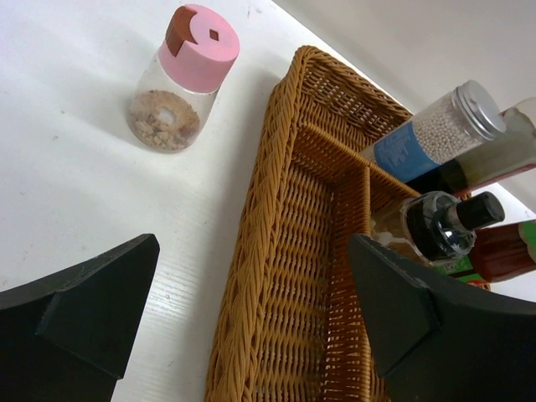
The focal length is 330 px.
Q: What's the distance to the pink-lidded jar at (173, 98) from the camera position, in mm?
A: Roughly 235 millimetres.
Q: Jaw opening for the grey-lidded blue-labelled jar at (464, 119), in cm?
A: Close to 6 centimetres.
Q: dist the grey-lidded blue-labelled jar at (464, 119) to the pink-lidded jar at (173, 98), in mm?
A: Around 250 millimetres, point to point.
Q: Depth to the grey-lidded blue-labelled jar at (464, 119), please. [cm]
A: 29 centimetres or so.
